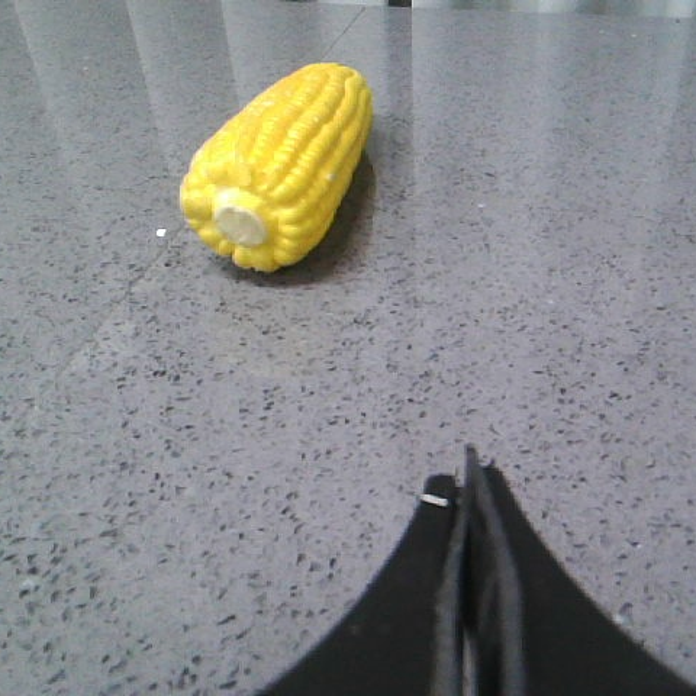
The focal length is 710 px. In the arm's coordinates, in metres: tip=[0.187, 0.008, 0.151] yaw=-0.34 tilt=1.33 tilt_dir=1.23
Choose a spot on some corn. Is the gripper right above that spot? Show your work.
Corn: pixel (279, 167)
Spot straight below the gripper: (476, 680)
Error right in the picture ~ -0.062 m
Error up in the picture ~ 0.150 m
Picture right, in the arm's axes = (cos(yaw), sin(yaw)) = (cos(-0.34), sin(-0.34)) = (0.943, -0.333)
Picture up, in the arm's axes = (-sin(yaw), cos(yaw)) = (0.333, 0.943)
Move = error right * picture right + error up * picture up = -0.062 * (0.943, -0.333) + 0.150 * (0.333, 0.943) = (-0.009, 0.162) m
Goal = tip + move = (0.187, 0.008) + (-0.009, 0.162) = (0.178, 0.170) m
Length of the move = sqrt((-0.009)**2 + 0.162**2) = 0.162 m
Lined up (within 0.02 m)? 0.162 >= 0.02, so no
